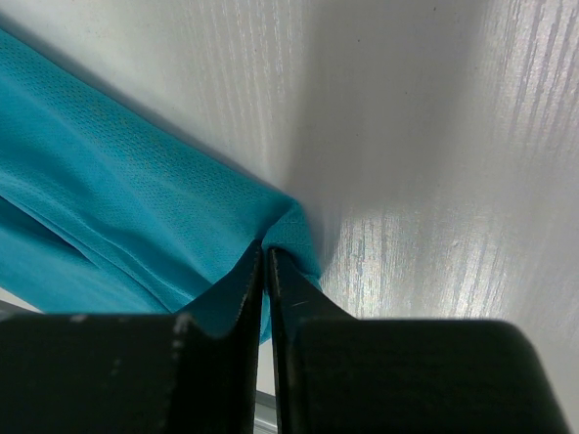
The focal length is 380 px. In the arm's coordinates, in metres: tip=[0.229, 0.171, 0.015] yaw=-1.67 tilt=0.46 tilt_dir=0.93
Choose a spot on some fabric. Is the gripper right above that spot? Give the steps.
Fabric: pixel (86, 211)
Spot straight below the gripper: (268, 238)
Gap right in the image ≈ -0.092 m
Gap up in the image ≈ -0.010 m (as if seen from straight overhead; perspective puts the point's pixel above the landing spot)
Image right, in the arm's axes = (cos(yaw), sin(yaw)) = (cos(-1.67), sin(-1.67)) = (-0.099, -0.995)
Image up, in the arm's axes = (-sin(yaw), cos(yaw)) = (0.995, -0.099)
Move = gap right × image right + gap up × image up = -0.092 × (-0.099, -0.995) + (-0.010) × (0.995, -0.099) = (-0.001, 0.093) m
New position = tip + move = (0.229, 0.171) + (-0.001, 0.093) = (0.228, 0.264) m
Distance to move = √((-0.001)² + 0.093²) = 0.093 m
Lined up (within 0.02 m)? 0.093 ≥ 0.02, so no
